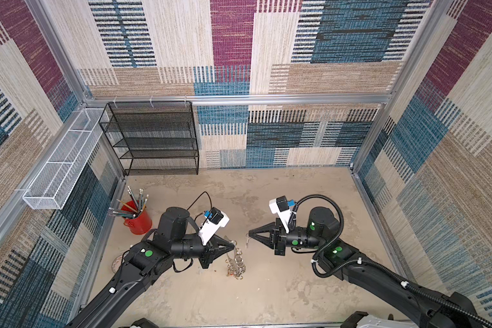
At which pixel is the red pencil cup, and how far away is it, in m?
(138, 219), 0.919 m
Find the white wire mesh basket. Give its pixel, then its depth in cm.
(48, 189), 71.3 cm
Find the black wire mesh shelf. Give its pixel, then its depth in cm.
(160, 138), 111.5 cm
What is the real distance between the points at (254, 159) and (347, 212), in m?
0.493
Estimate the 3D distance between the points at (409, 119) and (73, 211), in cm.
126.8
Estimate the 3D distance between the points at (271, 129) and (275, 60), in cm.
30.1
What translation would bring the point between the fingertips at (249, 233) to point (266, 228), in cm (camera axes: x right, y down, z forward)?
4.4, -1.8, -2.0
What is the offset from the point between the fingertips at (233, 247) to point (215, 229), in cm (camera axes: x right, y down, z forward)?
-4.7, -6.1, -7.2
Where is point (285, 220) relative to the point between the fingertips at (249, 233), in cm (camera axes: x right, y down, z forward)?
9.3, -4.2, -4.5
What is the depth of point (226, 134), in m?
1.121
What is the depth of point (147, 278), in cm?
49.5
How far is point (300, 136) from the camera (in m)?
1.137
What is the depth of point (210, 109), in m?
1.014
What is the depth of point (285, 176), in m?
1.210
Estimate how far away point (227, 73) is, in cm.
89.0
